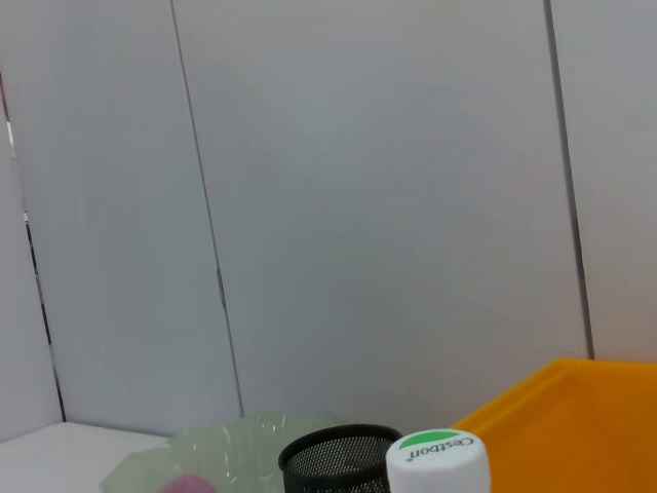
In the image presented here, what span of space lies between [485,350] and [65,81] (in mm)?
652

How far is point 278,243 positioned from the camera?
658 millimetres

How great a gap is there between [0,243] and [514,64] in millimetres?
781

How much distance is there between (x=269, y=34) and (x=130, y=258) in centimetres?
35.8

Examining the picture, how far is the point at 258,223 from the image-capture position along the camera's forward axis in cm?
67.1

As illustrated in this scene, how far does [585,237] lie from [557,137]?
0.079m

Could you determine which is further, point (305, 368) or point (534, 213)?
point (305, 368)

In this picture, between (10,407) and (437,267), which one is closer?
(437,267)

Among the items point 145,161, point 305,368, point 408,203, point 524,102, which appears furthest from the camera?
point 145,161

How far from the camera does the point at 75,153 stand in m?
0.849

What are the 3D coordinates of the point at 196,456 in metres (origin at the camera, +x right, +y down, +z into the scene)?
(-0.142, 0.213, 0.640)

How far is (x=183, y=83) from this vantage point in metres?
0.705

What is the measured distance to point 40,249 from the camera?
37.03 inches

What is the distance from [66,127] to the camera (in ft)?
2.800

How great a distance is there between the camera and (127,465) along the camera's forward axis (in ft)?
1.973

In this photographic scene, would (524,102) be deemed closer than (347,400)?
Yes

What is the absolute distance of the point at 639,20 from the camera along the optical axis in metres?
0.431

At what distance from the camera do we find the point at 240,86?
654mm

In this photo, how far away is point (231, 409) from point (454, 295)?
13.32 inches

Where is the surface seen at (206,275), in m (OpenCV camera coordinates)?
(-0.152, 0.033, 0.733)

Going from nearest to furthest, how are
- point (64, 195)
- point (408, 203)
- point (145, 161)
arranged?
point (408, 203) → point (145, 161) → point (64, 195)

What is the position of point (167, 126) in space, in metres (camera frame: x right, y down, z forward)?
(-0.196, -0.142, 0.732)

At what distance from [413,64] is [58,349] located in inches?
28.30
